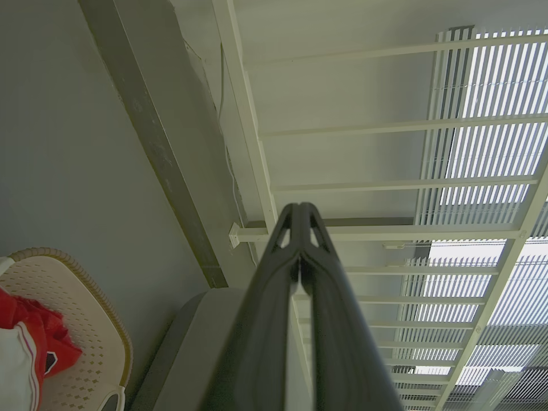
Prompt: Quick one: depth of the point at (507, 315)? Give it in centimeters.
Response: Around 124.8 centimeters.

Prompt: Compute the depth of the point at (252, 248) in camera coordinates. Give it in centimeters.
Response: Around 126.3 centimeters.

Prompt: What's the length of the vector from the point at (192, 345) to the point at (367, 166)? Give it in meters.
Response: Around 0.821 meters.

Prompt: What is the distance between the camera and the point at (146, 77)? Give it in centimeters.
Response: Around 59.3 centimeters.

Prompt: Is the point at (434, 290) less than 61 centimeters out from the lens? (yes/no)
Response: No.

